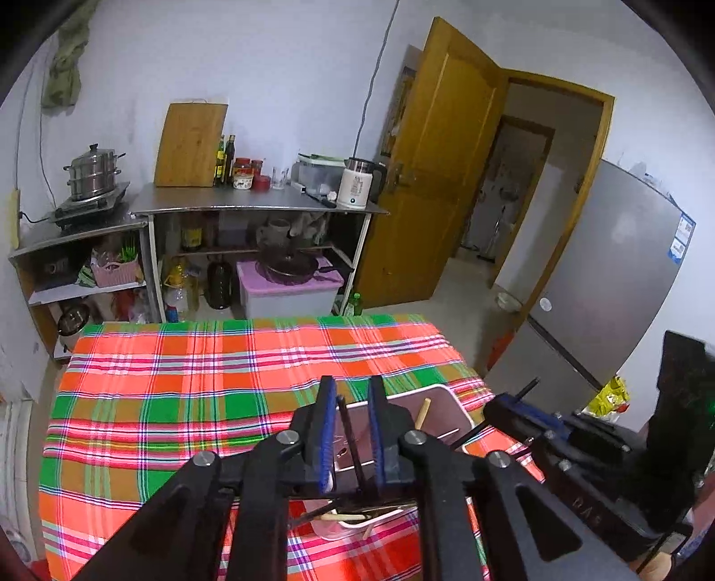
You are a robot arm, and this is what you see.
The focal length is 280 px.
Which lies at the greater depth: the spot at (256, 199) or the spot at (303, 322)? Answer in a sentence.
Between the spot at (256, 199) and the spot at (303, 322), the greater distance from the camera belongs to the spot at (256, 199).
Looking at this photo, is the spot at (216, 194) or the spot at (205, 431) farther from where the picture was taken? Answer in a sentence.
Of the spot at (216, 194) and the spot at (205, 431), the one farther from the camera is the spot at (216, 194).
camera to the spot at (535, 436) distance pls
A rough figure will do. Answer in a sentence.
Measured from the camera, the spot at (535, 436) is 116 mm away.
